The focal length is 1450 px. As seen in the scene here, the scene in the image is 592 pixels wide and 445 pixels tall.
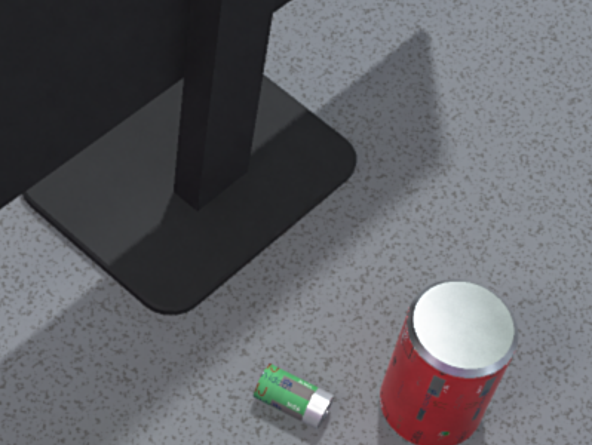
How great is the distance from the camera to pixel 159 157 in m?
1.102

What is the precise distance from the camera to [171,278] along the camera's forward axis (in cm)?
104.1

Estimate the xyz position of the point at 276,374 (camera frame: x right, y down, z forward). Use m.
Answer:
(-0.013, 0.104, 0.987)

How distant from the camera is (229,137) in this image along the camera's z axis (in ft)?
3.400

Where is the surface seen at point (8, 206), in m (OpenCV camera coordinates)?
(-0.211, -0.011, 1.071)

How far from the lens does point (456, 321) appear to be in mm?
930

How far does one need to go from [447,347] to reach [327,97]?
12.60 inches

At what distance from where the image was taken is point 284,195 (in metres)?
1.096

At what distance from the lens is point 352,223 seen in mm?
1101

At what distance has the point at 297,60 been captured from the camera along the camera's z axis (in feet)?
3.904

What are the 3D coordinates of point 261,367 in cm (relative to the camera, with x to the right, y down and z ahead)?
(-2.4, 10.2, 101.9)

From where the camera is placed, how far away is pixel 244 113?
103.0 centimetres

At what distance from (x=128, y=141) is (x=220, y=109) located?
136 mm

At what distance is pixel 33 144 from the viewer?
885mm

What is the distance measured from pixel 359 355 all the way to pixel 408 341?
11.4 centimetres
